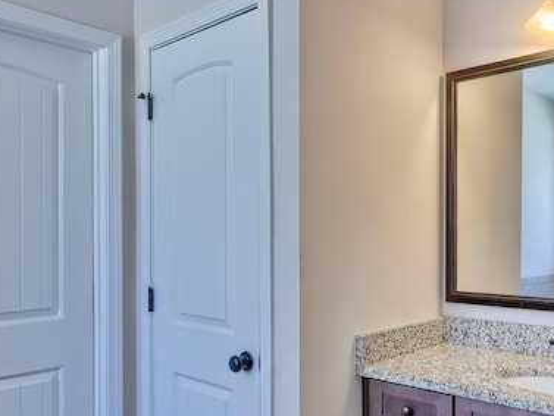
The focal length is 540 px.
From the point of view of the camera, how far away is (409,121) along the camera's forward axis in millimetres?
1975

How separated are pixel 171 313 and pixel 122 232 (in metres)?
0.40

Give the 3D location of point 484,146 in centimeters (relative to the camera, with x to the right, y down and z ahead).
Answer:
(82, -24, 207)

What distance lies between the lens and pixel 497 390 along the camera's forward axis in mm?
1444

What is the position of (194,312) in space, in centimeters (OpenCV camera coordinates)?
(-30, 39, 201)

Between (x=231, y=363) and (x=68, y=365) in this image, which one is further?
(x=68, y=365)

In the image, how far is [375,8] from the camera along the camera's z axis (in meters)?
1.85

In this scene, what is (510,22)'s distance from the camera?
1.97 metres

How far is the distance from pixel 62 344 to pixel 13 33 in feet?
3.87

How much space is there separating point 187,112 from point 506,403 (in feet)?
4.82

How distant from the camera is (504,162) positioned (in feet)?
6.64

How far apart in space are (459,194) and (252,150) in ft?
2.85

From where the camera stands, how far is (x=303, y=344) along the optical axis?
1599mm

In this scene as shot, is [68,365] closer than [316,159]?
No

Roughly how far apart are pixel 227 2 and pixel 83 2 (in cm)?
68

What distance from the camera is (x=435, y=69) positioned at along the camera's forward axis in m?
2.11

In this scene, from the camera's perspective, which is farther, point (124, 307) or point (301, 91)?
point (124, 307)

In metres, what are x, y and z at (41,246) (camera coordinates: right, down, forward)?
(-0.89, 0.15, 2.11)

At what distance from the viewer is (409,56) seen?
6.50ft

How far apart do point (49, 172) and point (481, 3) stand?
178cm

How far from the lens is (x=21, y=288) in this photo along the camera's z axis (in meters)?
2.06
